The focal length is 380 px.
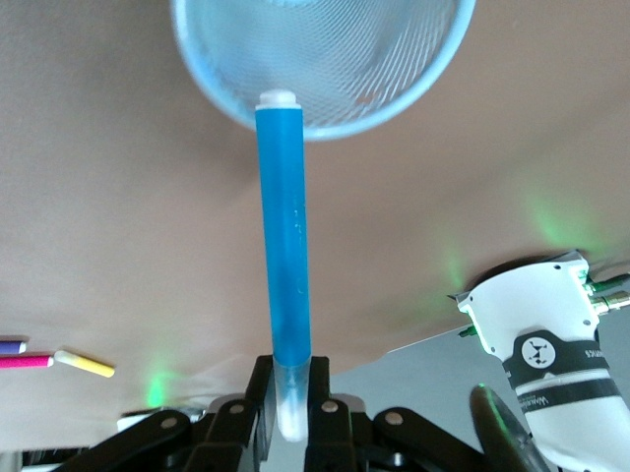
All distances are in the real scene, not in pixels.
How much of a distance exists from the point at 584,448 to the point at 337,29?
0.501 m

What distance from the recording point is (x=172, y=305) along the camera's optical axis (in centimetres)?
48.9

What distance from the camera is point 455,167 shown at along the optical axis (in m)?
0.326

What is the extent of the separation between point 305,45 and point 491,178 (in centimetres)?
24.7

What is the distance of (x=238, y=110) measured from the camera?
13.8 cm

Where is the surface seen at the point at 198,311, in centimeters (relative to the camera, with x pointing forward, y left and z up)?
(51.5, 16.1, -10.0)

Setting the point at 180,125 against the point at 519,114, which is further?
the point at 519,114

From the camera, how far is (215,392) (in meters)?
0.972

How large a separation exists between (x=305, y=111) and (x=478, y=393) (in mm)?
130

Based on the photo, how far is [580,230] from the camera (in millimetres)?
461

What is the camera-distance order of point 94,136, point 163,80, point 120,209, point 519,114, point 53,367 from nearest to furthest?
point 163,80 → point 94,136 → point 519,114 → point 120,209 → point 53,367

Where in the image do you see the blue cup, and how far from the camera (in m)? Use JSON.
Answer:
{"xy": [326, 58], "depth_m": 0.159}

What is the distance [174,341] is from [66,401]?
46.6 cm

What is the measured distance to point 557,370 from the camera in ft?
1.493

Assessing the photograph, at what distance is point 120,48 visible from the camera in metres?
0.202

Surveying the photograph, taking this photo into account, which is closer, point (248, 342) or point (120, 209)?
point (120, 209)

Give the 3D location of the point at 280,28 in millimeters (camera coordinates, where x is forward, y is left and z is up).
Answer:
(166, 16, 92)

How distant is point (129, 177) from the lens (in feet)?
0.936

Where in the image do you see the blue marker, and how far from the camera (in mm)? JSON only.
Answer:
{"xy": [284, 255], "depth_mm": 127}
